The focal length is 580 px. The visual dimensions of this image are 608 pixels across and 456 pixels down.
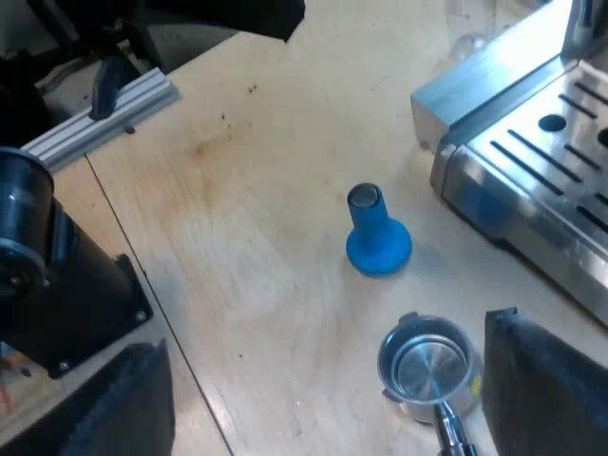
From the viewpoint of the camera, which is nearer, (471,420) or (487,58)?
(471,420)

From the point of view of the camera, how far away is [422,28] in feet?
1.960

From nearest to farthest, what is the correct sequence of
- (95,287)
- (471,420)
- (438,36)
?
(471,420) → (95,287) → (438,36)

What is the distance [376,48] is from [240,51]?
0.525 feet

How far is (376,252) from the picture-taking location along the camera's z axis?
0.435 metres

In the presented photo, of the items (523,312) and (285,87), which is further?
(285,87)

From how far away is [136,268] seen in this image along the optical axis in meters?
0.515

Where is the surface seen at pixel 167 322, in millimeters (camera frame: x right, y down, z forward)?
(-118, 69, 474)

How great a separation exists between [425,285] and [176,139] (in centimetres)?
31.4

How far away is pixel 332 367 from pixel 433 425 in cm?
8.0

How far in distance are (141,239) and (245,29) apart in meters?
0.305

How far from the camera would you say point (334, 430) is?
0.388 meters

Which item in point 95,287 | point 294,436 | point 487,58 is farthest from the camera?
point 487,58

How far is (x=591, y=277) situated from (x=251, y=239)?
267 millimetres

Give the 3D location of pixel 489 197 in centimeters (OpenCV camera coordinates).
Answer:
(12.2, -2.8, 40.0)

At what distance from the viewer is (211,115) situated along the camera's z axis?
24.00 inches

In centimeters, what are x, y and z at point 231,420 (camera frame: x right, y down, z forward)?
(-5.7, 12.8, 41.1)

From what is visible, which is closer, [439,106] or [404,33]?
[439,106]

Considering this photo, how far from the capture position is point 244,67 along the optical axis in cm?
64.0

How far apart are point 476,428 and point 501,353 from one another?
288 millimetres

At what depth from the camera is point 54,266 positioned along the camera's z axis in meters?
0.387

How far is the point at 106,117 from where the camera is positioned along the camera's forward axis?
2.045 ft

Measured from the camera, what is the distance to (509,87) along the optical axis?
449 millimetres
